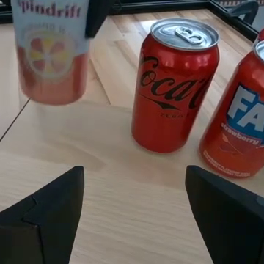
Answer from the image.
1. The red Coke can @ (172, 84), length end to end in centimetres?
12.8 centimetres
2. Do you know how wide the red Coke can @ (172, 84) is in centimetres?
6.0 centimetres
